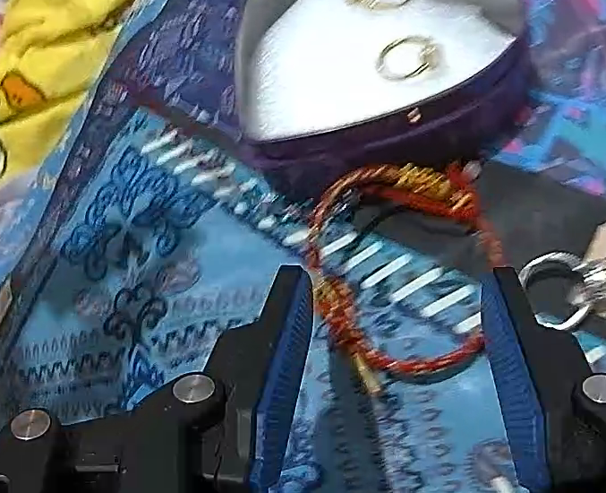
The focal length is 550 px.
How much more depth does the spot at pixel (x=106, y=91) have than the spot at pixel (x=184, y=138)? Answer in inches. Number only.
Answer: 1.8
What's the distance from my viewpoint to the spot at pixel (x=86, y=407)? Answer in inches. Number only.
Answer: 6.8
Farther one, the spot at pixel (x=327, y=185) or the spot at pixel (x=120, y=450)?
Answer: spot at pixel (x=327, y=185)
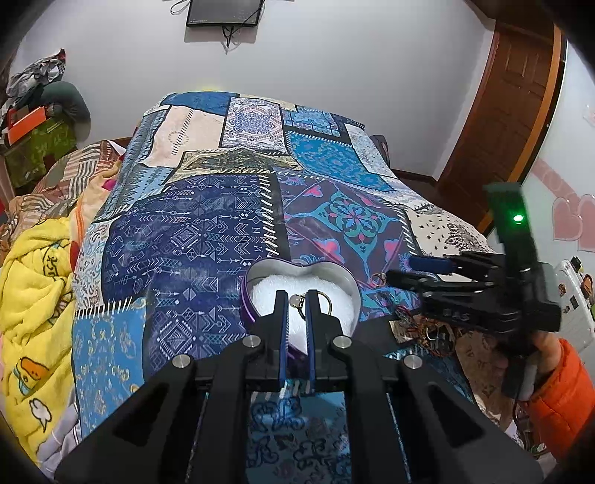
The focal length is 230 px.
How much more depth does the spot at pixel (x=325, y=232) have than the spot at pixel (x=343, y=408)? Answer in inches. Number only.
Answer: 5.1
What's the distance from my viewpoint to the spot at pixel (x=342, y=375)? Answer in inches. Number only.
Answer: 2.6
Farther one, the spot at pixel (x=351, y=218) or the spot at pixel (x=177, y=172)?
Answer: spot at pixel (x=177, y=172)
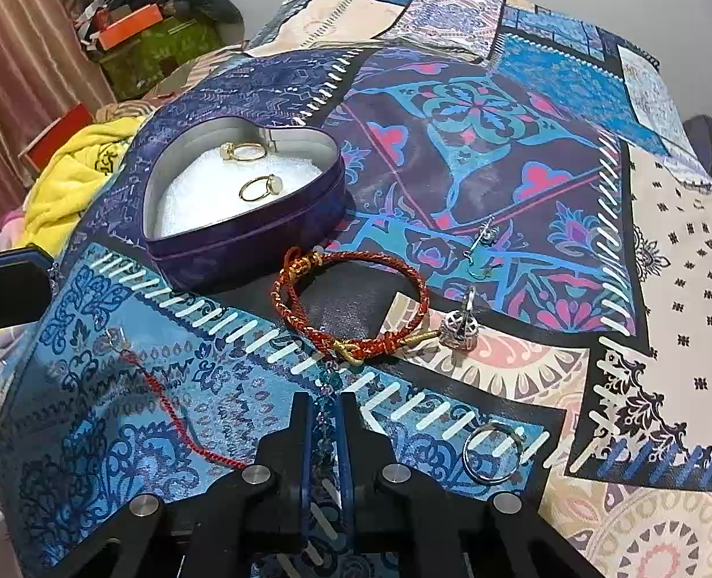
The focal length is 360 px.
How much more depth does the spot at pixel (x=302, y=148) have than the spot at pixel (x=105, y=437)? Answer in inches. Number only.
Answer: 2.7
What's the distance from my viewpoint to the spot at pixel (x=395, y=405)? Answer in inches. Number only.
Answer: 4.8
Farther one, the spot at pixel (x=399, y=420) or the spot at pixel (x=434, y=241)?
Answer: spot at pixel (x=434, y=241)
